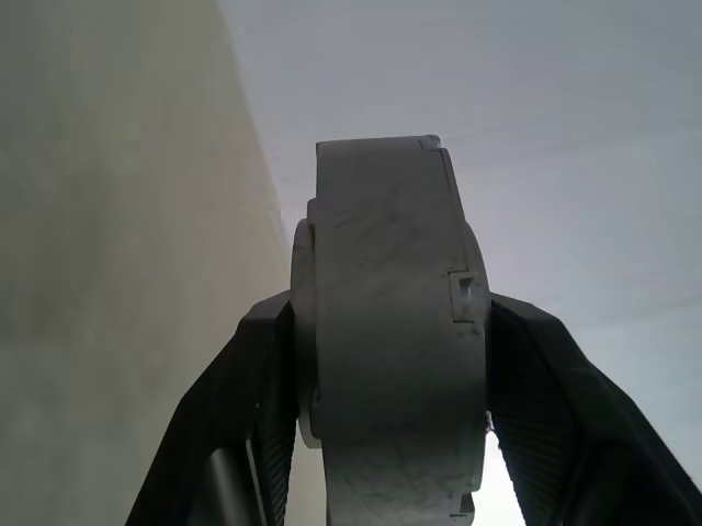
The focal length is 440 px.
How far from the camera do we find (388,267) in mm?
82

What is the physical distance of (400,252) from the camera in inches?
3.31

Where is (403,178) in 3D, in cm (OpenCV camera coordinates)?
(1.1, -1.9, 9.6)

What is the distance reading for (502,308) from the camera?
0.278 ft

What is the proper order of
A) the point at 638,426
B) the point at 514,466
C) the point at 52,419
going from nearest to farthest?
the point at 638,426 < the point at 514,466 < the point at 52,419

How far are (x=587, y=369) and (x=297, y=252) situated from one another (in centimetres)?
5.9

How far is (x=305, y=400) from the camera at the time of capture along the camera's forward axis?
0.279ft

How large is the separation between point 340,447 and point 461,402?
2.4 centimetres

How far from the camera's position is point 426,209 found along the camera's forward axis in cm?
9.0

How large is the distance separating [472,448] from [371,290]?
35 millimetres

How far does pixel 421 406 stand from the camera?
7.7 cm

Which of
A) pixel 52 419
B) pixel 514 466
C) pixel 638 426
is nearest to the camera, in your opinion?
pixel 638 426

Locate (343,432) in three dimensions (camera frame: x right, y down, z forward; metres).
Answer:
(-0.001, 0.030, 0.078)

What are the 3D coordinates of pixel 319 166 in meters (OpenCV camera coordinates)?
(-0.007, -0.023, 0.100)

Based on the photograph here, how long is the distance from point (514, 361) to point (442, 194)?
37 millimetres

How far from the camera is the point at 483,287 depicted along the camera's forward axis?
0.081m

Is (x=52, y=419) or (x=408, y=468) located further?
(x=52, y=419)

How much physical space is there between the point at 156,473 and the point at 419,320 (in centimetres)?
4.7

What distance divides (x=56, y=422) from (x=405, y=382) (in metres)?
0.121

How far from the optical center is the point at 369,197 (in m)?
0.093

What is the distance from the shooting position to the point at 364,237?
87 millimetres

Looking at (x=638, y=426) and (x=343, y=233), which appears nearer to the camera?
(x=638, y=426)
